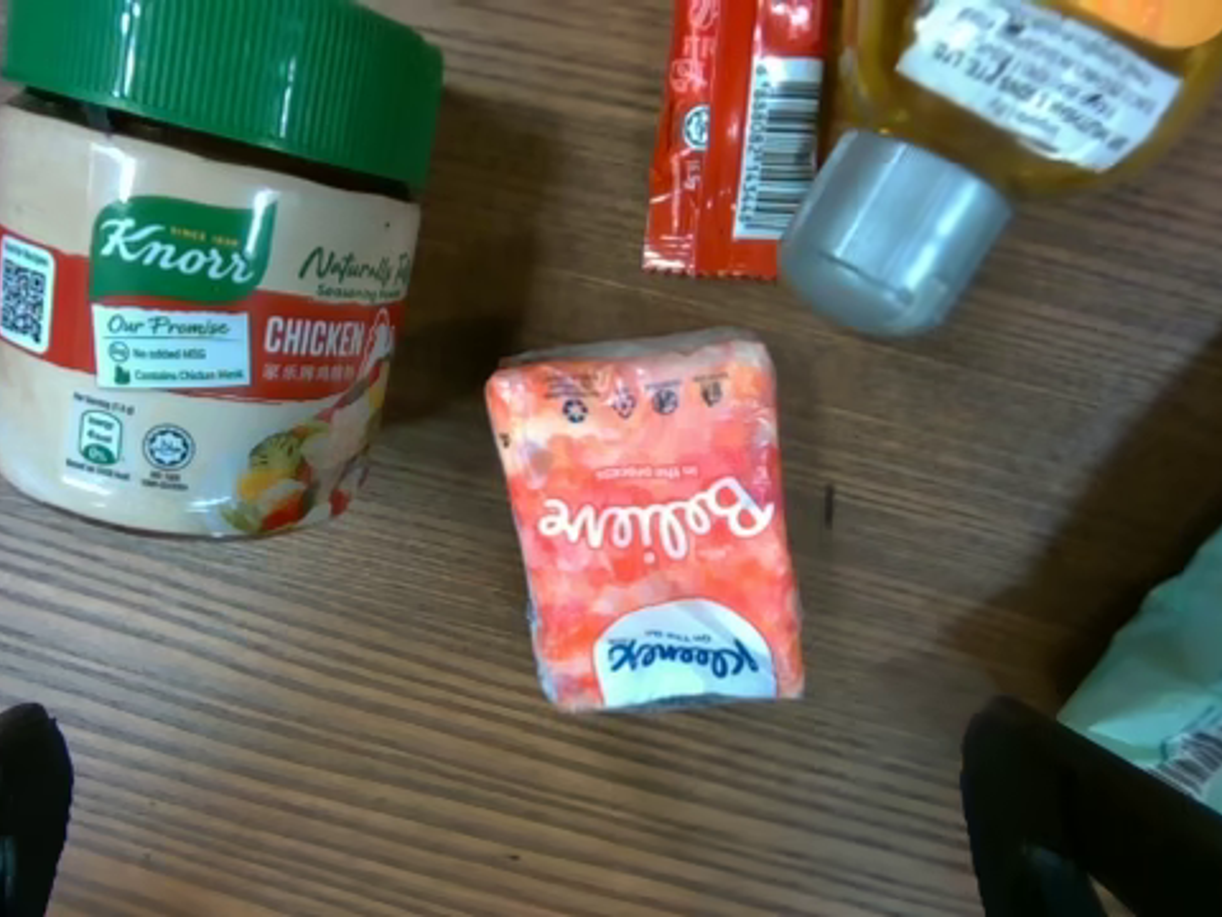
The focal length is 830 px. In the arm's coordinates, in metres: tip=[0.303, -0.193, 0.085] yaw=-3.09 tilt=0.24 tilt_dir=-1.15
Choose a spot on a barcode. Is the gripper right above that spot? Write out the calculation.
Barcode: at (782, 105)
Going straight down, the gripper lands at: (556, 571)
Offset right in the picture ≈ 0.039 m
Offset up in the picture ≈ 0.084 m
Picture right, in the arm's axes = (cos(yaw), sin(yaw)) = (cos(-3.09), sin(-3.09)) = (-0.999, -0.052)
Picture up, in the arm's axes = (-sin(yaw), cos(yaw)) = (0.052, -0.999)
Move = offset right · picture right + offset up · picture up = 0.039 · (-0.999, -0.052) + 0.084 · (0.052, -0.999) = (-0.035, -0.086) m
Goal = tip + move = (0.303, -0.193) + (-0.035, -0.086) = (0.268, -0.279) m
Length of the move = √((-0.035)² + (-0.086)²) = 0.093 m
Lined up (within 0.02 m)? 0.093 ≥ 0.02, so no
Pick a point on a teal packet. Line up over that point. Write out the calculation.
Teal packet: at (1207, 699)
Going straight down, the gripper lands at: (556, 571)
Offset right in the picture ≈ 0.126 m
Offset up in the picture ≈ -0.026 m
Picture right, in the arm's axes = (cos(yaw), sin(yaw)) = (cos(-3.09), sin(-3.09)) = (-0.999, -0.052)
Picture up, in the arm's axes = (-sin(yaw), cos(yaw)) = (0.052, -0.999)
Move = offset right · picture right + offset up · picture up = 0.126 · (-0.999, -0.052) + (-0.026) · (0.052, -0.999) = (-0.127, 0.019) m
Goal = tip + move = (0.303, -0.193) + (-0.127, 0.019) = (0.176, -0.174) m
Length of the move = √((-0.127)² + 0.019²) = 0.128 m
Lined up before moving (within 0.02 m)? 0.128 ≥ 0.02, so no
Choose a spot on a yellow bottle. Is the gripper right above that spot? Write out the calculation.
Yellow bottle: at (1022, 98)
Going straight down, the gripper lands at: (556, 571)
Offset right in the picture ≈ 0.068 m
Offset up in the picture ≈ 0.080 m
Picture right, in the arm's axes = (cos(yaw), sin(yaw)) = (cos(-3.09), sin(-3.09)) = (-0.999, -0.052)
Picture up, in the arm's axes = (-sin(yaw), cos(yaw)) = (0.052, -0.999)
Move = offset right · picture right + offset up · picture up = 0.068 · (-0.999, -0.052) + 0.080 · (0.052, -0.999) = (-0.064, -0.083) m
Goal = tip + move = (0.303, -0.193) + (-0.064, -0.083) = (0.239, -0.276) m
Length of the move = √((-0.064)² + (-0.083)²) = 0.105 m
Lined up (within 0.02 m)? 0.105 ≥ 0.02, so no
